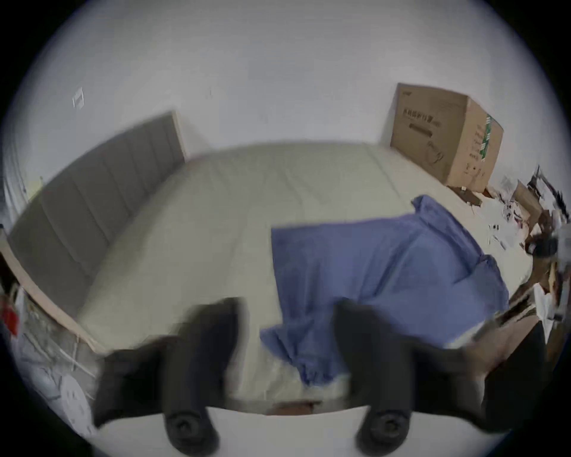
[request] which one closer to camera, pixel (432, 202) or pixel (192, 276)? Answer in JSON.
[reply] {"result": "pixel (192, 276)"}
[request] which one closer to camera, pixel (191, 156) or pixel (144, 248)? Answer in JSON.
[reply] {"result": "pixel (144, 248)"}
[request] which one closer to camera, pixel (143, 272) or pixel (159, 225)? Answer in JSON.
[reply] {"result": "pixel (143, 272)"}
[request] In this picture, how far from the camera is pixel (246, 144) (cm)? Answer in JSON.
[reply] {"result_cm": 102.9}
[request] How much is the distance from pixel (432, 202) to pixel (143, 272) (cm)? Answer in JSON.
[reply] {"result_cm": 93.8}
